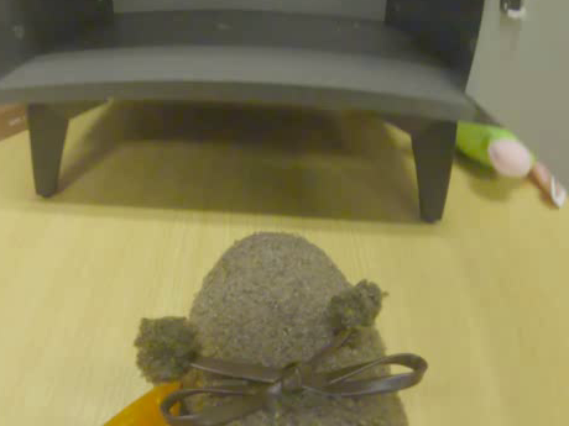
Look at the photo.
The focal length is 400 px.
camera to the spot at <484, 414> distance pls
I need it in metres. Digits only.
0.198
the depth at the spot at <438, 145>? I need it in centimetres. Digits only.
31.2
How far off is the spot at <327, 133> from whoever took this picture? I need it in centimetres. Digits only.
46.1
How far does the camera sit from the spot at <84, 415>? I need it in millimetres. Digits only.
172
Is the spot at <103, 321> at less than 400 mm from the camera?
Yes.
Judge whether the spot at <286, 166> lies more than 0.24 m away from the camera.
Yes.
